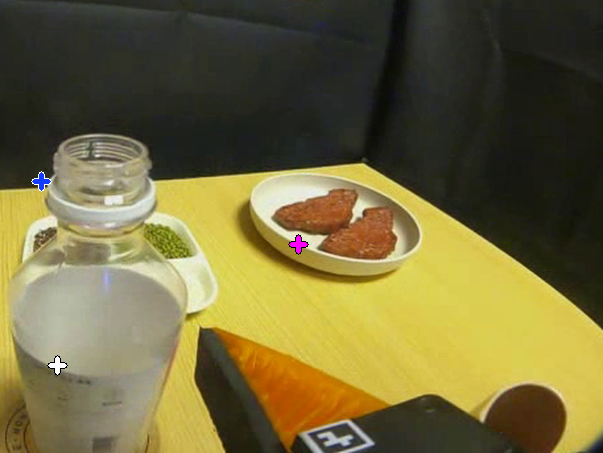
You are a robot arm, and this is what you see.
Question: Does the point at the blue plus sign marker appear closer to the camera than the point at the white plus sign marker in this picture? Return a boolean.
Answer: false

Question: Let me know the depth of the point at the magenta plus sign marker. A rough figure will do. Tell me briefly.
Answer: 15 in from the camera.

